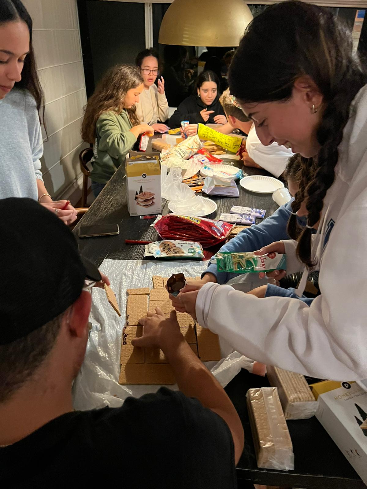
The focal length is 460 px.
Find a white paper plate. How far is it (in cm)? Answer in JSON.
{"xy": [203, 212], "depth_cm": 172.9}
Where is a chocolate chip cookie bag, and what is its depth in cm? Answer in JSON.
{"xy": [174, 250], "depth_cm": 149.1}
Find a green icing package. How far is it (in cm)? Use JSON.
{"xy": [249, 262], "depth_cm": 130.3}
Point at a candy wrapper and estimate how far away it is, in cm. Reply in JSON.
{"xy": [193, 229], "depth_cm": 156.6}
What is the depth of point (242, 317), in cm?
101.9
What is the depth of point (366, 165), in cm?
89.7
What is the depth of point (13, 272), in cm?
77.4
